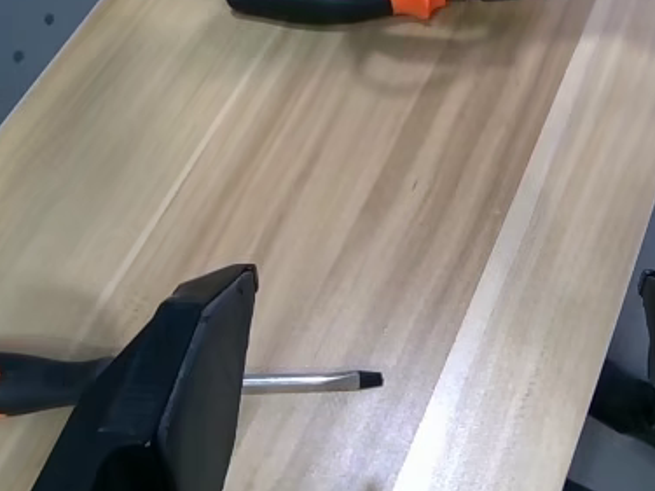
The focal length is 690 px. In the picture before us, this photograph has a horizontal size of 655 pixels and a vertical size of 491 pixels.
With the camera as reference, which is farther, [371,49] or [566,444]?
[371,49]

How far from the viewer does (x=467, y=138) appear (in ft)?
0.951

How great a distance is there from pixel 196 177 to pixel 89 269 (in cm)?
5.8

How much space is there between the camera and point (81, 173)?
31.7cm

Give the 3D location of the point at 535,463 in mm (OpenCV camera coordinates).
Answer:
(70, 73, 225)

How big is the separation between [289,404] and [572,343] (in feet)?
0.343

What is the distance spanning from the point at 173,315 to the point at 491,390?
0.530ft

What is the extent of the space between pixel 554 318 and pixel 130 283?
167mm

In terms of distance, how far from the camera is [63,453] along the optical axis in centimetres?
8.2

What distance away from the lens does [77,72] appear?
34.4cm

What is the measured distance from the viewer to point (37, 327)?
0.285 m

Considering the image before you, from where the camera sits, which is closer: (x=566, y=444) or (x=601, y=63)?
(x=566, y=444)

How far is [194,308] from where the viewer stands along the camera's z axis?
0.352 feet

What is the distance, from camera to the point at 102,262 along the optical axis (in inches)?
11.56

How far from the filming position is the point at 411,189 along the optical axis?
0.284 meters

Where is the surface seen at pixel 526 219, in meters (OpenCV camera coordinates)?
(0.078, -0.011, 0.268)

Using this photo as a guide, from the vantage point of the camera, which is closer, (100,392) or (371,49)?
(100,392)
